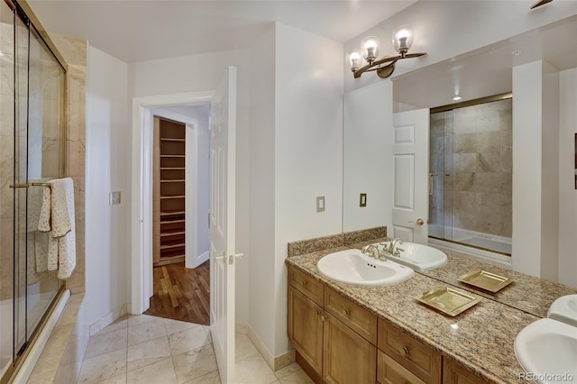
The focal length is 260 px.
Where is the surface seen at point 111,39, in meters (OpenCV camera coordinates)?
(-1.36, -1.17, 2.00)

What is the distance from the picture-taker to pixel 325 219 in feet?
6.52

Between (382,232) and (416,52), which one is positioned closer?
(416,52)

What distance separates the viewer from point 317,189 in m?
1.95

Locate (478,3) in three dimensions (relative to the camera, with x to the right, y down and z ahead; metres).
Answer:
(0.93, -0.93, 1.28)

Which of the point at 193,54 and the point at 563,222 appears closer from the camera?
the point at 563,222

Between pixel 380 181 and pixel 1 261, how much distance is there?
7.44 ft

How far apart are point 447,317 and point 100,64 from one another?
295 cm

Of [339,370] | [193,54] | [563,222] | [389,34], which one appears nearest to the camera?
[563,222]

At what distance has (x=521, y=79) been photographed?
1.13 m

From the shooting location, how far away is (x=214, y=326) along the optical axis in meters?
1.96

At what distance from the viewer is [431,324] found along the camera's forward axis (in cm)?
98

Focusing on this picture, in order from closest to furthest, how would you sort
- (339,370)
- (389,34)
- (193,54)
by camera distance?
(339,370) < (389,34) < (193,54)

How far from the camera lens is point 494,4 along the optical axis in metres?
1.23

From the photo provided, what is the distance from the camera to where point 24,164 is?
4.95 feet

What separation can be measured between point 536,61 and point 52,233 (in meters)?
2.56

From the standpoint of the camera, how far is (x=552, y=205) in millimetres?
1052

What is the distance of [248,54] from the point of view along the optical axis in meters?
2.14

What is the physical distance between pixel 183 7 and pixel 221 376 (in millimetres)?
2342

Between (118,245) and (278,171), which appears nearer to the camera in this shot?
(278,171)

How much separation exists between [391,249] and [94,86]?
2619 millimetres

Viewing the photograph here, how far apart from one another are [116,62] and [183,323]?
240cm

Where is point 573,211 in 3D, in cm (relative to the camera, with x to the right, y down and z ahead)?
(109, 7, 100)
